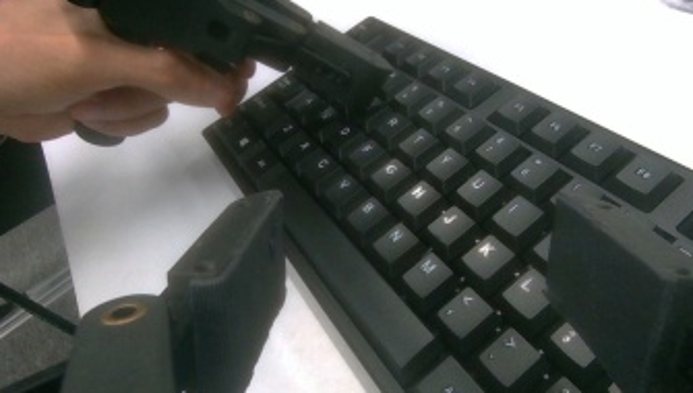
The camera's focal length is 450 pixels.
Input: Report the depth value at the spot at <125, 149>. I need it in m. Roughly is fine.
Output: 0.30 m
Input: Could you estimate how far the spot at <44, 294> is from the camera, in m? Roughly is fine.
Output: 1.21 m
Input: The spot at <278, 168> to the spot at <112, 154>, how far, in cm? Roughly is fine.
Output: 15 cm
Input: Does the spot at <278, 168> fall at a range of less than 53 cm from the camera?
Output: yes
